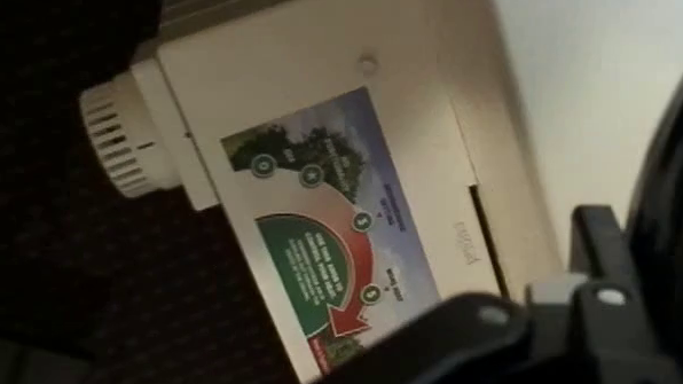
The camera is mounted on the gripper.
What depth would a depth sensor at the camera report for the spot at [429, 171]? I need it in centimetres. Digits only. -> 45
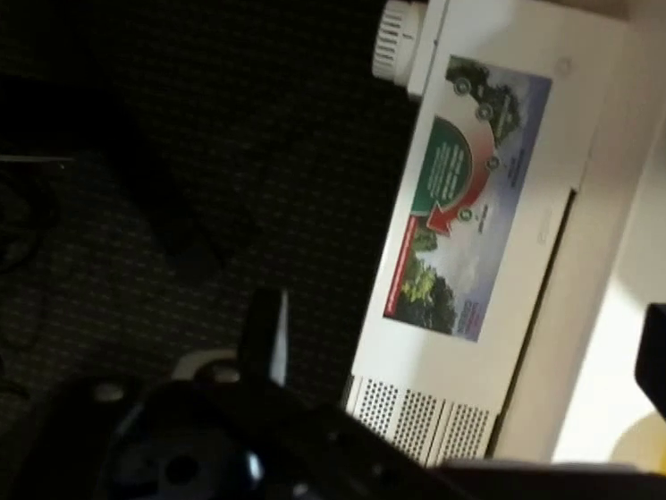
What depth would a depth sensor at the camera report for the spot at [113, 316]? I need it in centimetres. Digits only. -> 123
